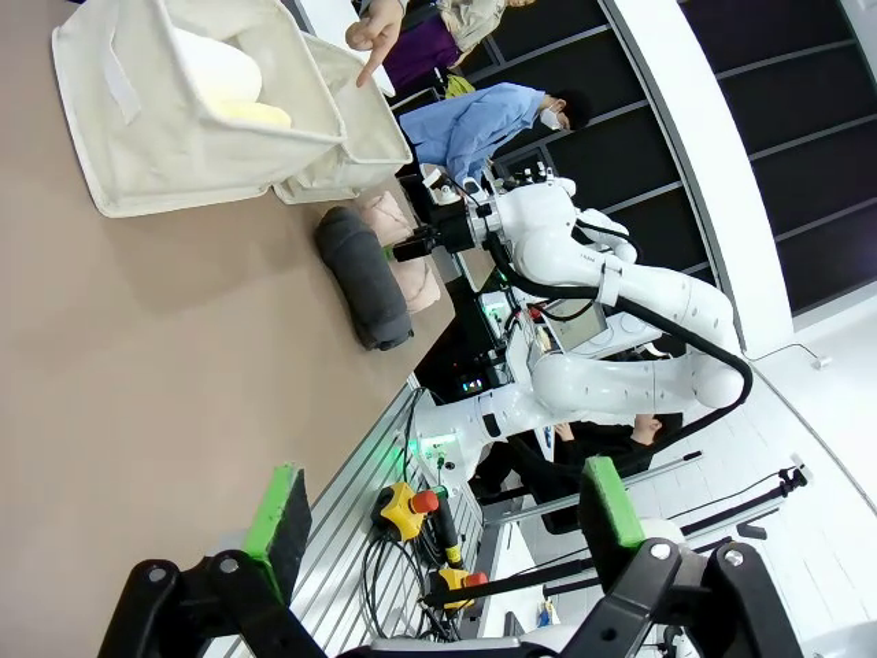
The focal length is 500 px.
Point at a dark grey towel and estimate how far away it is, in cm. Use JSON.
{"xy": [348, 246], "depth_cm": 65.7}
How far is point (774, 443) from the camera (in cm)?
258.0
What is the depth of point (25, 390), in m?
0.24
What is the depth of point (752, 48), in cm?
304.2
